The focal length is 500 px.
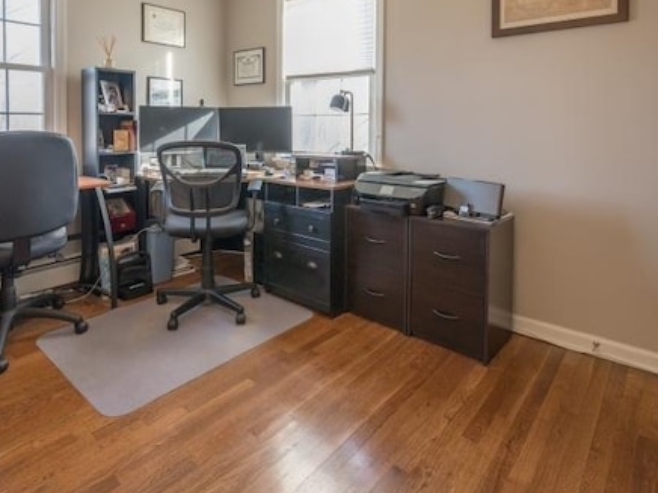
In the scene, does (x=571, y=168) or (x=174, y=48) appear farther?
(x=174, y=48)

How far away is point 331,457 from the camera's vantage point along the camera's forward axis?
5.55 feet

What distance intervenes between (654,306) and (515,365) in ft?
2.23

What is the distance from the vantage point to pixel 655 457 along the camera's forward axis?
1.77 m

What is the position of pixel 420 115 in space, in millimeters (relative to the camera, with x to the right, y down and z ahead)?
(544, -792, 3065)

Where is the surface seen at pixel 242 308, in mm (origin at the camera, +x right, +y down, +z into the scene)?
(-494, 350, 2788)

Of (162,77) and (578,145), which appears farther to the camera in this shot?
(162,77)

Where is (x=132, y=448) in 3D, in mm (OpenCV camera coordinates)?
(-684, 700, 1681)

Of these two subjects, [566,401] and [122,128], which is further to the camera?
[122,128]

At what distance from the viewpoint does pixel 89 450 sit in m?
1.66

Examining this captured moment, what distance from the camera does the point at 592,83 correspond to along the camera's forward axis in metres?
2.45

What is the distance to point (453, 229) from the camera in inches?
97.2

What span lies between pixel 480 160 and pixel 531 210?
15.5 inches

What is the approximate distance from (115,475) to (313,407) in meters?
0.77

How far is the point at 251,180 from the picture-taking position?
10.5 ft

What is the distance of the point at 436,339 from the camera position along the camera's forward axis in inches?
102

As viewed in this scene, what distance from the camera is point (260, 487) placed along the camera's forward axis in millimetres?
1530

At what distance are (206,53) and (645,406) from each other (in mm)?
3791

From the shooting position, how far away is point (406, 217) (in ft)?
8.71

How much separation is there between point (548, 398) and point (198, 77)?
3442 millimetres

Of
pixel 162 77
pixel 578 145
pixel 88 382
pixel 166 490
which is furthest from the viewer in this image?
pixel 162 77

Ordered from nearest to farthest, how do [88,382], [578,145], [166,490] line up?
[166,490] → [88,382] → [578,145]

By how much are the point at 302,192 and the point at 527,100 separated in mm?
1344
